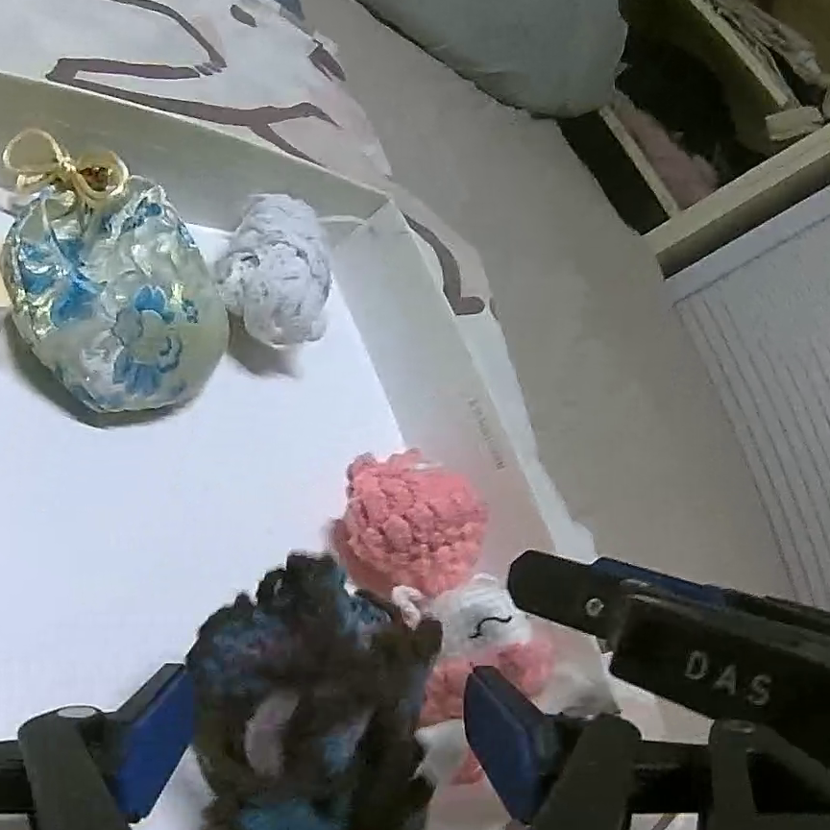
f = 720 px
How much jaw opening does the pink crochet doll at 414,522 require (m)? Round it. 0.06 m wide.
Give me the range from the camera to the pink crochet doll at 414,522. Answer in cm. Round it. It's 25 cm away.
